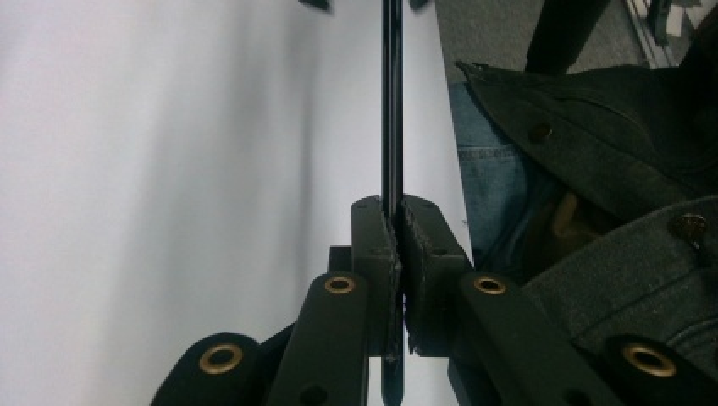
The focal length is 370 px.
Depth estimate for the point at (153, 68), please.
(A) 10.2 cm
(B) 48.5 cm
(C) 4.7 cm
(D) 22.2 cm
(D)

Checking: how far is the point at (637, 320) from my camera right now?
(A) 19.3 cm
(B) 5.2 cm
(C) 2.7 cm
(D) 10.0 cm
(A)

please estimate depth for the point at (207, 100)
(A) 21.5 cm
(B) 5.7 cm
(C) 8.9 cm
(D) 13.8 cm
(A)

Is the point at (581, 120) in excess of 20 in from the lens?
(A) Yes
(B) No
(B)

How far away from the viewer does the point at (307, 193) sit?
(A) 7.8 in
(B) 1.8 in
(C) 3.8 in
(A)

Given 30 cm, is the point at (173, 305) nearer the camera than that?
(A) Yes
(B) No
(A)

